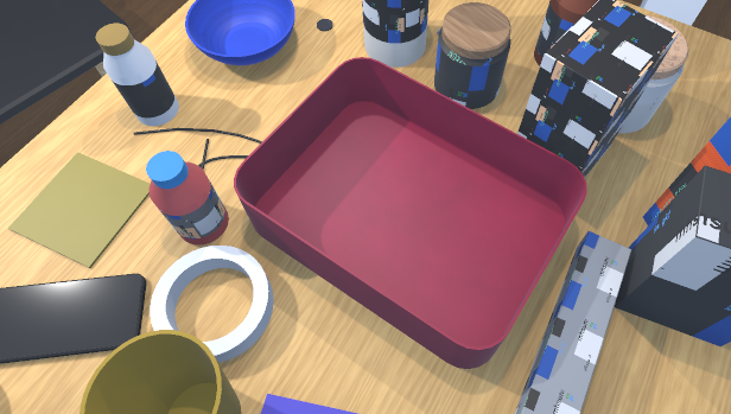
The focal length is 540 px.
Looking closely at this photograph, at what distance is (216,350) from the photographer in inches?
18.75

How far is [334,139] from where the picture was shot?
0.598 meters

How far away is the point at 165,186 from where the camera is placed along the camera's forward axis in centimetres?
46.8

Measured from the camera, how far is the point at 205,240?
0.543 meters

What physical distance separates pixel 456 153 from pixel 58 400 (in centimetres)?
42.9

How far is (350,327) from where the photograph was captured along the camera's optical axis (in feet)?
1.650

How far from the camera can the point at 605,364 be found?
0.475 meters

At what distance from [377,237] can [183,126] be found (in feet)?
0.848

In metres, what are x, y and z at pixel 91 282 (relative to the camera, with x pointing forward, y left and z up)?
(0.528, 0.251, -0.069)

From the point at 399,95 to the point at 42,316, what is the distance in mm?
396

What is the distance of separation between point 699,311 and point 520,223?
0.575 ft

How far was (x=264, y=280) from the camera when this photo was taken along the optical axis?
503mm

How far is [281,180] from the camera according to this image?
1.890 feet

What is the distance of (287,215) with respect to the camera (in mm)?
557

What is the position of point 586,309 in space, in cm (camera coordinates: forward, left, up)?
(46.0, -19.2, -8.9)

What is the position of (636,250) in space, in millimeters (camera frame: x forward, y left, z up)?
(486, -252, -41)
